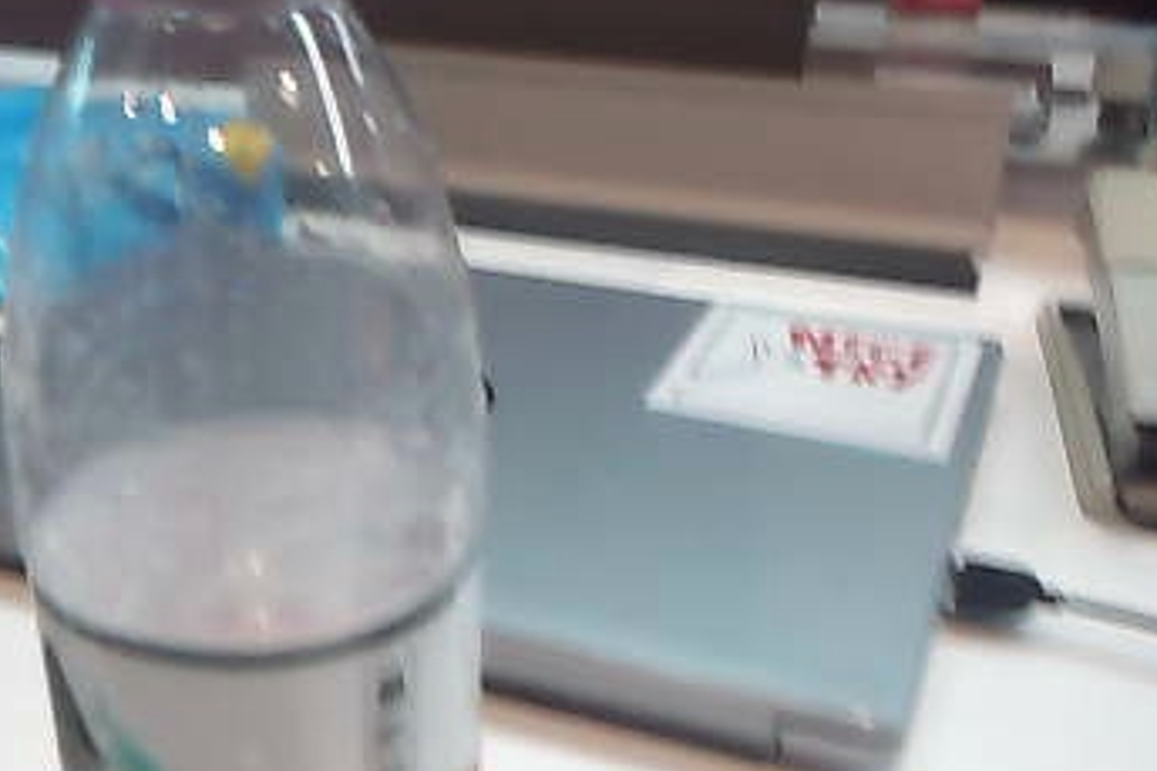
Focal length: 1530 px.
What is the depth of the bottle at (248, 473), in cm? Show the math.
Physical size ≈ 6.0 cm
Edges: (11, 473), (482, 473)
Size in pixels = 482 - 11 = 471 px
Distance = focal length * physical size / size in pixels = 1530 * 6.0 / 471 = 19.5 cm
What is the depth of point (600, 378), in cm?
49.2
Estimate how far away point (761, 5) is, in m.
0.70
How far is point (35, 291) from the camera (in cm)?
18.3
